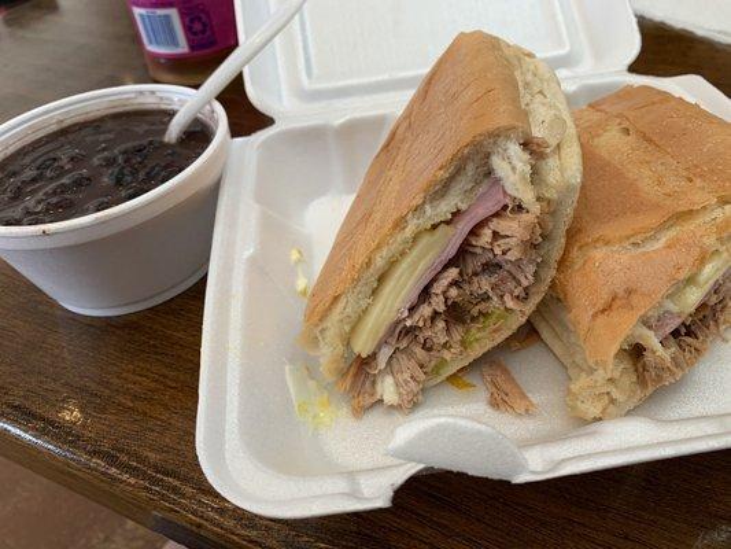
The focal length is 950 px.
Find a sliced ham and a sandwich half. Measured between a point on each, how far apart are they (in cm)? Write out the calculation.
Sliced ham: pixel (462, 231), depth ≈ 30.6 cm
Sandwich half: pixel (447, 227), depth ≈ 30.4 cm
Offset across the image ≈ 0.5 cm
Depth offset = 30.6 - 30.4 = 0.2 cm
Straight-line distance = √(offset across the image² + depth offset²) = √(0.5² + 0.2²) = 0.5 cm
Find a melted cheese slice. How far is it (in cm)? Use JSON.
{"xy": [397, 288], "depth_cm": 31.0}
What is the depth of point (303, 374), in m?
0.322
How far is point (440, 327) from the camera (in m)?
0.317
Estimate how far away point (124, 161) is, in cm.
34.5
